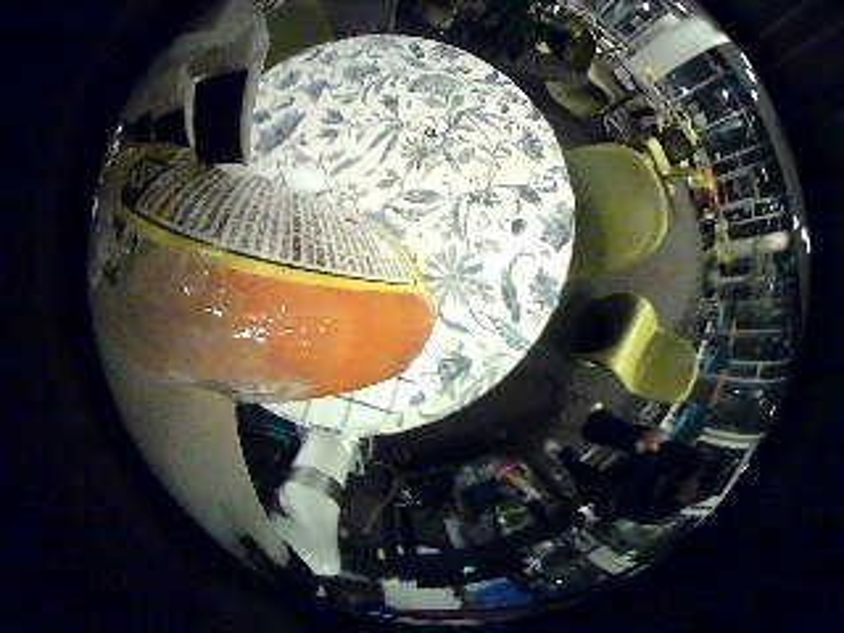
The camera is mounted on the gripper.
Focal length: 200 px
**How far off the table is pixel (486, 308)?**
0.0 cm

